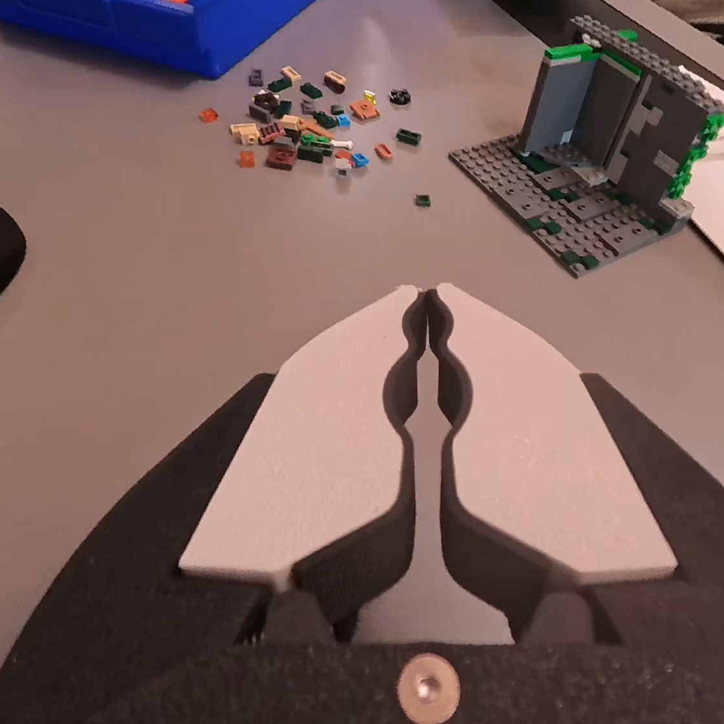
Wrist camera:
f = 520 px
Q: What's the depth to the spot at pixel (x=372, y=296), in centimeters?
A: Approx. 26.6 cm.
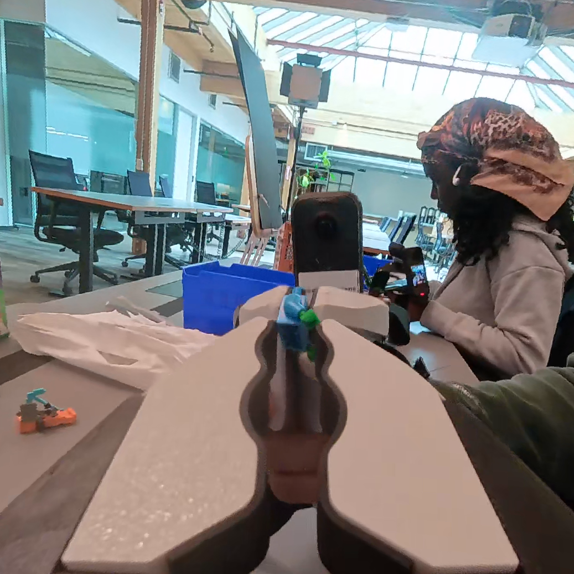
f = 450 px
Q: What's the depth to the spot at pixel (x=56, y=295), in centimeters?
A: Approx. 344.3 cm.
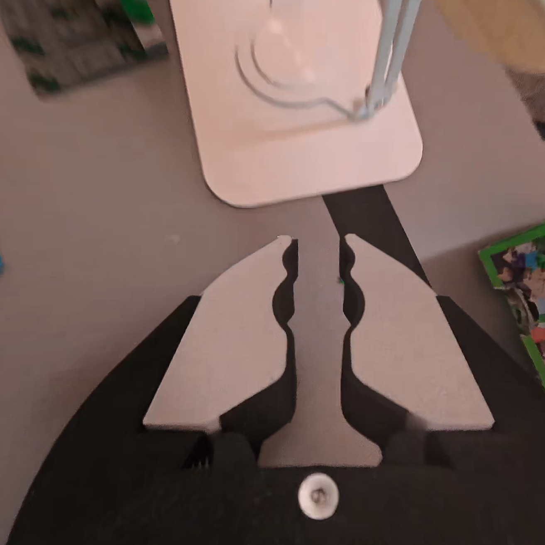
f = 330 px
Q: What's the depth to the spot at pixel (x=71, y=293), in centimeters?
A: Approx. 23.8 cm.
